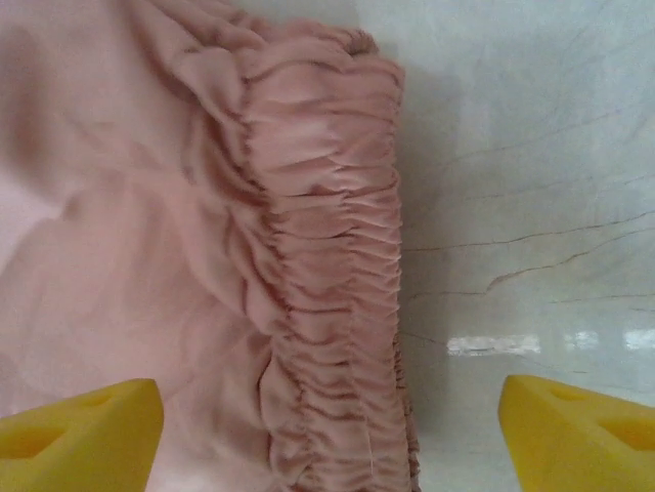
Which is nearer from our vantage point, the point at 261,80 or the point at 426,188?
the point at 261,80

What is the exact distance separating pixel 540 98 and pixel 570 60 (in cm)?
1.0

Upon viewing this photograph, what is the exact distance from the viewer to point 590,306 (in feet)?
0.37

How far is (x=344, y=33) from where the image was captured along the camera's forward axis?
0.09 meters

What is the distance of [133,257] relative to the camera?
0.527 feet

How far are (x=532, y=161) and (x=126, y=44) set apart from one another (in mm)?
109

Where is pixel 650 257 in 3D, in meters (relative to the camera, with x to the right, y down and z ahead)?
(0.086, 0.003, 0.104)

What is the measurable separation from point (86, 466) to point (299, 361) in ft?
0.17

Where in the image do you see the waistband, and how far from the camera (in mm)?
(328, 256), 95 mm

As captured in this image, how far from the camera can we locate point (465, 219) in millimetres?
120

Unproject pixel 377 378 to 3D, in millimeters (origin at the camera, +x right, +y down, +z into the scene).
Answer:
(14, 33, 102)

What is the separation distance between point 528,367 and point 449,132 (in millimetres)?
78

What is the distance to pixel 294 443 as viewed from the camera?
11.1 cm

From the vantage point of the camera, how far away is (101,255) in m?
0.17

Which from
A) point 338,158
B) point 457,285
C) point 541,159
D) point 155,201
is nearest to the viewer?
point 338,158

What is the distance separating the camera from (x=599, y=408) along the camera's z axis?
0.07 meters

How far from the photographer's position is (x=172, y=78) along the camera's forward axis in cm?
9.8

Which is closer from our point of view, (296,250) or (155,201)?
(296,250)
